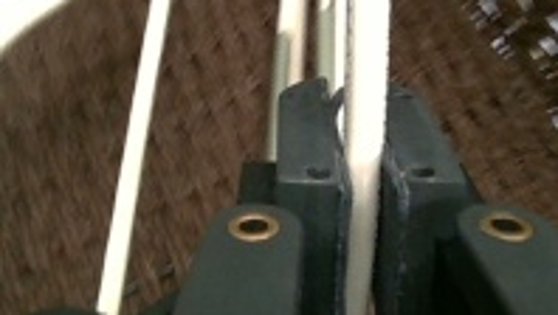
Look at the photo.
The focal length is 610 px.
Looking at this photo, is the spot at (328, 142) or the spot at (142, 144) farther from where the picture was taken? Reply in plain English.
Looks like the spot at (142, 144).
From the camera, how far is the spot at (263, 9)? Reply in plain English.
Somewhere near 26 cm.
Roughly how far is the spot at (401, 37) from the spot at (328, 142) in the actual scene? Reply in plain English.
Best guess: 18 cm.
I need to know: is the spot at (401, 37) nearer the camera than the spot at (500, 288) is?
No.
